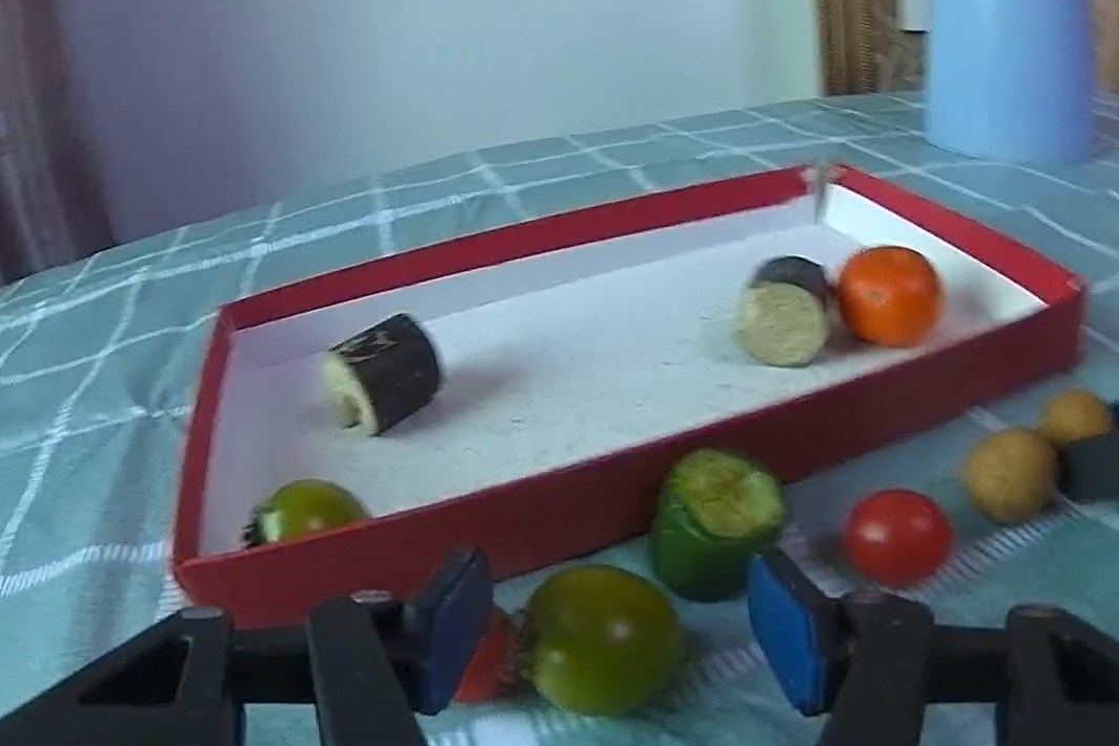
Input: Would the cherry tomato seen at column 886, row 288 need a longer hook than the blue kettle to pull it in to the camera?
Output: No.
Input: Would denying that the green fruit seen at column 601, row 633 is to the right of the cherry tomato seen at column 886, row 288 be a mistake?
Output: No.
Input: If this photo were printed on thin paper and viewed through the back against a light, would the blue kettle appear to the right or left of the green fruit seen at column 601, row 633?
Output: Left.
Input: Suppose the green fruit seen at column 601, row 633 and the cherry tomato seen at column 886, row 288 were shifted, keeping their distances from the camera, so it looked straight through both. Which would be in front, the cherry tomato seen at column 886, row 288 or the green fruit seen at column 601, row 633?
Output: The green fruit.
